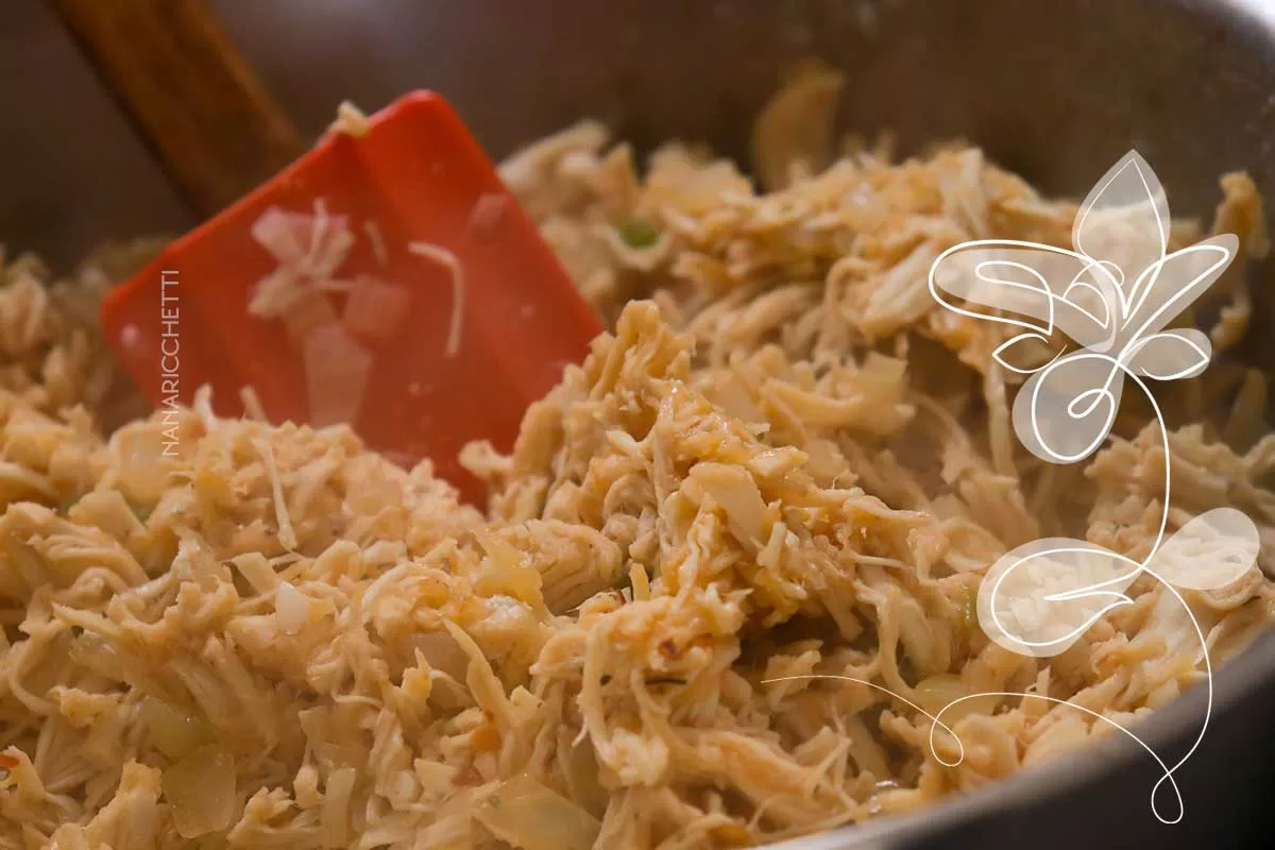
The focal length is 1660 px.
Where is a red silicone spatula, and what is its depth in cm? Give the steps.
Position in the image: (415, 356)
Endpoints: (102, 313), (573, 287)
Size in the image = √((573 − 102)² + (313 − 287)²) = 472 px
Real size ≈ 6.8 cm
Depth = focal length × real size ÷ size in the image = 1660 × 6.8 ÷ 472 = 23.9 cm
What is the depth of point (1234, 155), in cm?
22.1
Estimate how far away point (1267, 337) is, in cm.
21.7
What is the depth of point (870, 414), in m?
0.215
